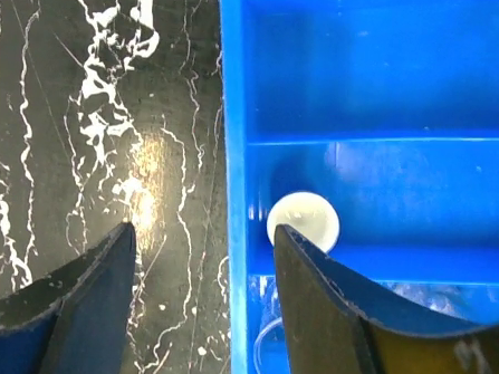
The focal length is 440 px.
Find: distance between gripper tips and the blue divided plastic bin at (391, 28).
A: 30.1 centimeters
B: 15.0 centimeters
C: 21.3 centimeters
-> C
